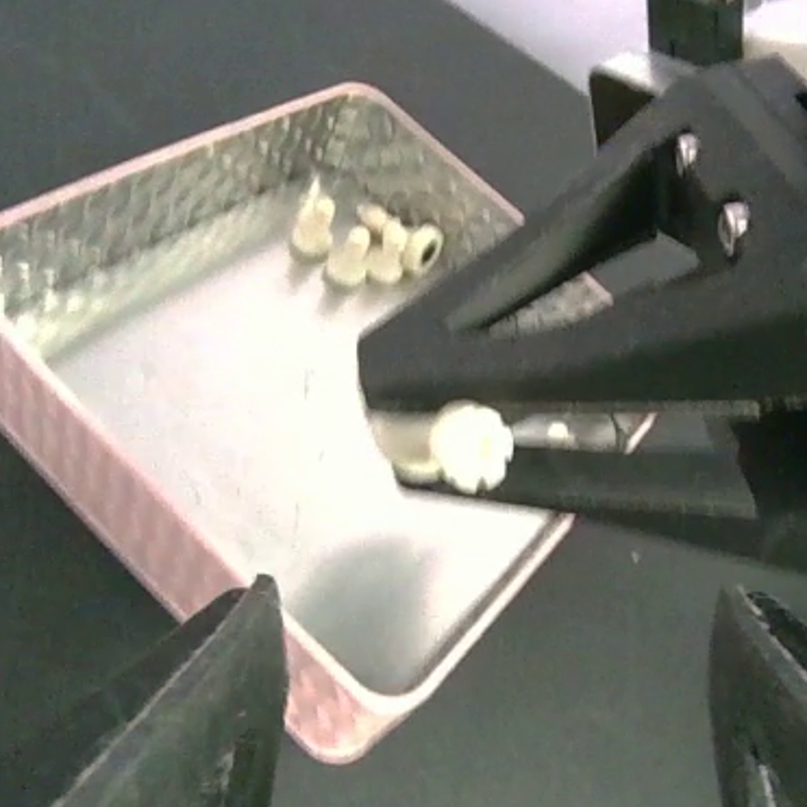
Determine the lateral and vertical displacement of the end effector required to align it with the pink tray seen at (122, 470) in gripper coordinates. Move the gripper 93 mm left and 47 mm down.
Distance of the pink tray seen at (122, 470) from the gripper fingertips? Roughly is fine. Estimated at 145 mm.
